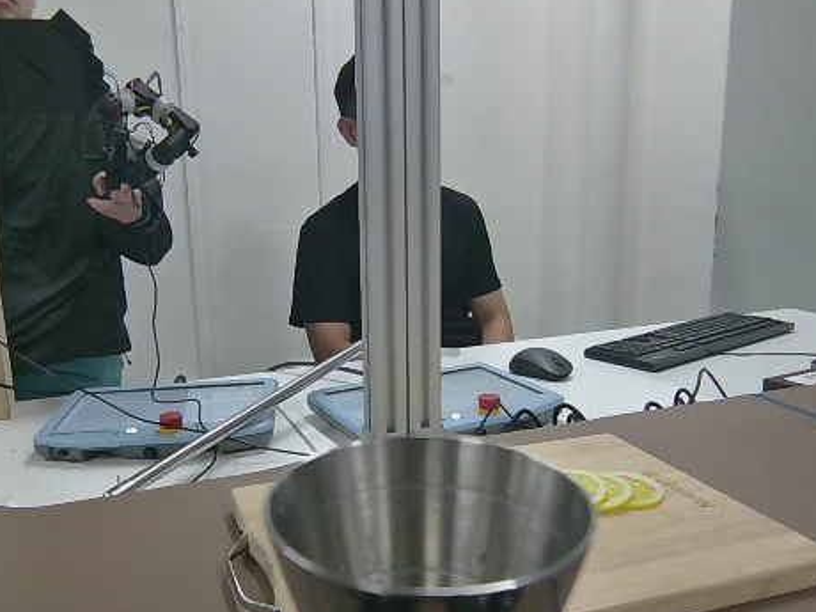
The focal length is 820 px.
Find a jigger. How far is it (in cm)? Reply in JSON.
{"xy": [431, 550], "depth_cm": 16.3}
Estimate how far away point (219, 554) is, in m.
0.55
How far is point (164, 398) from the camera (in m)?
1.16
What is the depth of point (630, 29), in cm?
258.3
